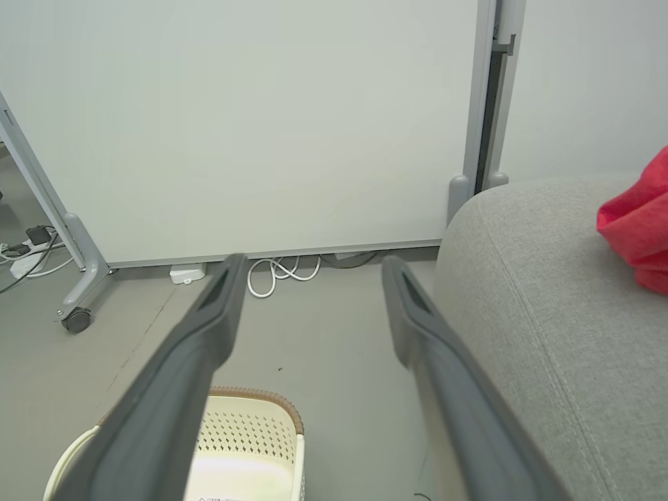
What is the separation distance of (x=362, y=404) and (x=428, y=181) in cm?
47.4

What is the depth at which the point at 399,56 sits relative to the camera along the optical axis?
0.607 metres

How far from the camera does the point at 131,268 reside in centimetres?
101.5

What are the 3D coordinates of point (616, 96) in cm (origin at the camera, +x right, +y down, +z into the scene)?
(52.5, -28.7, 62.9)

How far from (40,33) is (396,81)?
680mm

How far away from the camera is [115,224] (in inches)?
32.84

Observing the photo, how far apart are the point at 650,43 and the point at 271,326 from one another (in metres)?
0.891

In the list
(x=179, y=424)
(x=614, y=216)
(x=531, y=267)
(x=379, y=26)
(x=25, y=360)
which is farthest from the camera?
(x=25, y=360)

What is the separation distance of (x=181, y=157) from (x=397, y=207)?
1.625ft

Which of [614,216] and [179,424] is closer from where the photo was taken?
[179,424]

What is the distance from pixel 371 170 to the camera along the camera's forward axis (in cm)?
73.7

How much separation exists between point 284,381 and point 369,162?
47.7cm

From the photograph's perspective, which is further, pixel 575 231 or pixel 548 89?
pixel 548 89

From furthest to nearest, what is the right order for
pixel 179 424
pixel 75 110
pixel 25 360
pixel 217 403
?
pixel 25 360
pixel 75 110
pixel 217 403
pixel 179 424

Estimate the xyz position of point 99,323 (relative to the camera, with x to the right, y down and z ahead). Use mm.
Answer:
(-596, 185, 826)

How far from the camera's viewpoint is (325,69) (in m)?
0.621

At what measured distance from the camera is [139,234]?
0.851 metres

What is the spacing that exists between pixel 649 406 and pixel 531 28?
2.022 ft

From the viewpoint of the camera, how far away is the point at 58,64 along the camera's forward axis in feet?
2.015

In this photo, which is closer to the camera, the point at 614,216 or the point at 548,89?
the point at 614,216

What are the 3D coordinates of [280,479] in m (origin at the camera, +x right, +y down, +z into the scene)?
(-0.080, 0.338, 0.493)

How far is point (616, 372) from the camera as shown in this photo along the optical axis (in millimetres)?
227

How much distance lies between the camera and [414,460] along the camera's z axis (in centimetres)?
51.2
